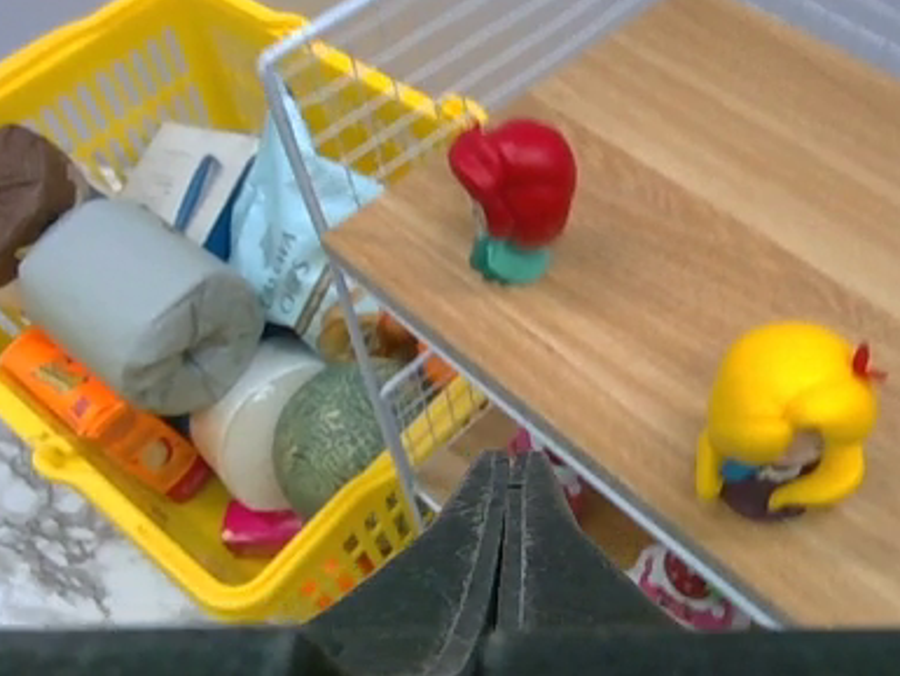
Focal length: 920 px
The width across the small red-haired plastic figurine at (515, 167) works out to 2.8 centimetres.
